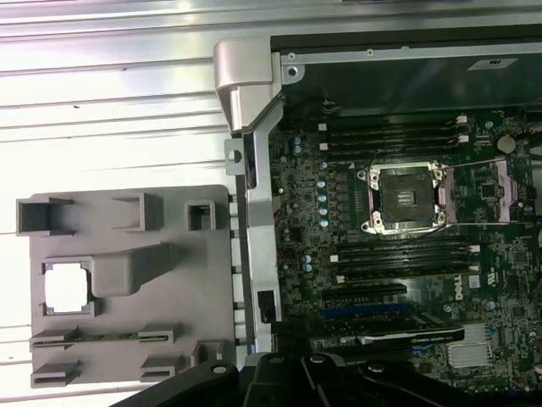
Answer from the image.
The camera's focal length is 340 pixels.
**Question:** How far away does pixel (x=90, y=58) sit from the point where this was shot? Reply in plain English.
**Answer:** Depth: 377 millimeters.

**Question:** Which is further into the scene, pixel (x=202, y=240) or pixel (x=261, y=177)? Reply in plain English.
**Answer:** That's pixel (x=202, y=240).

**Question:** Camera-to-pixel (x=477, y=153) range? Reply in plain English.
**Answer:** Somewhere near 364 millimeters.

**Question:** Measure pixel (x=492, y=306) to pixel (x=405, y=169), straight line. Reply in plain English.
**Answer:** Around 171 millimeters, point to point.

